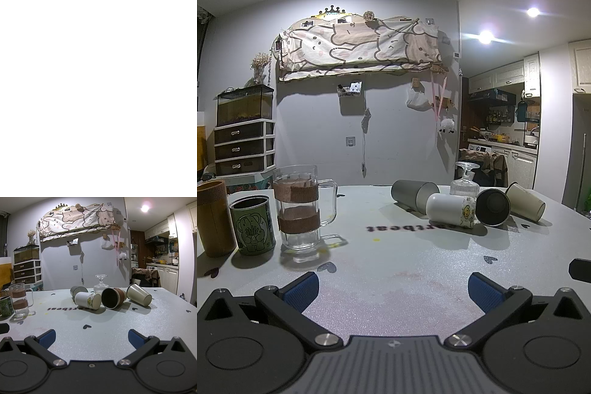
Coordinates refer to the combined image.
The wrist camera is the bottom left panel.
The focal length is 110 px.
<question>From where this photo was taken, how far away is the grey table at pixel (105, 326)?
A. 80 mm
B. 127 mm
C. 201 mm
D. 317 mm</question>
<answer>D.</answer>
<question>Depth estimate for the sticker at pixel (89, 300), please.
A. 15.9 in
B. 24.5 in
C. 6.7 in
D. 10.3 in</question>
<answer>A.</answer>
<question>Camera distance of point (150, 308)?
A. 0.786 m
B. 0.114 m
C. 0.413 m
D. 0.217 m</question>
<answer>C.</answer>
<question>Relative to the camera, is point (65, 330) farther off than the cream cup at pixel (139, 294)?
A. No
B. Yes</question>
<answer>A.</answer>
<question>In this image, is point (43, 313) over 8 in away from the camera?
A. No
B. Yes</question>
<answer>B.</answer>
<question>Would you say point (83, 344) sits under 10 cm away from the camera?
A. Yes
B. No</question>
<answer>B.</answer>
